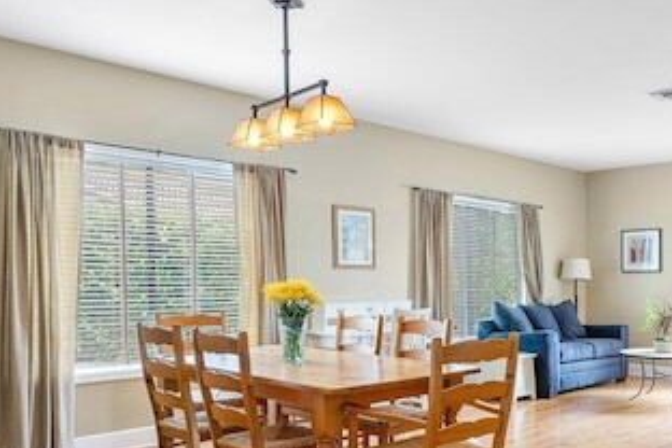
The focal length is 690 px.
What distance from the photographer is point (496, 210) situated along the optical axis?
7.75 metres

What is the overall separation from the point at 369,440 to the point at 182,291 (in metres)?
1.95

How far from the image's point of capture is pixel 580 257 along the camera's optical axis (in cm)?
865

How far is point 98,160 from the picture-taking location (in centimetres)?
516

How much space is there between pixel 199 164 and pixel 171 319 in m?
1.49

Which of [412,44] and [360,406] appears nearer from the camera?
[360,406]

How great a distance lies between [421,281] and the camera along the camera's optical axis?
22.0ft

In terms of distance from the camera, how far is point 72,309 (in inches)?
191

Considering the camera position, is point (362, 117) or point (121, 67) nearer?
point (121, 67)

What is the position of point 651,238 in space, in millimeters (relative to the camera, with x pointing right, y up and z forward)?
(3876, -146, 7995)

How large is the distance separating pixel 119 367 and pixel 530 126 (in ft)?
13.3

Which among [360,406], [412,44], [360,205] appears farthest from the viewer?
[360,205]

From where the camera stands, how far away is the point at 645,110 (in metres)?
5.68

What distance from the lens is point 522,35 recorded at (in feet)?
13.6

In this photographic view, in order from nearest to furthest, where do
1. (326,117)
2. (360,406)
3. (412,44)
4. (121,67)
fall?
(360,406), (326,117), (412,44), (121,67)

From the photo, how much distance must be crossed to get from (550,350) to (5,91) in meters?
4.85

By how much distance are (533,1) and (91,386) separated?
3697mm

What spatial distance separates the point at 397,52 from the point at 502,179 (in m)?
3.51

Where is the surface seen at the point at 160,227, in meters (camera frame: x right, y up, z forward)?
(-1.22, -0.05, 5.34)

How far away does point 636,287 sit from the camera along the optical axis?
812 cm

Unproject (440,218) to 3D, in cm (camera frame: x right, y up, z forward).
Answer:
(106, 5, 693)

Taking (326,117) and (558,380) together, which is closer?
(326,117)

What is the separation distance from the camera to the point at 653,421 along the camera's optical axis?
17.2 ft
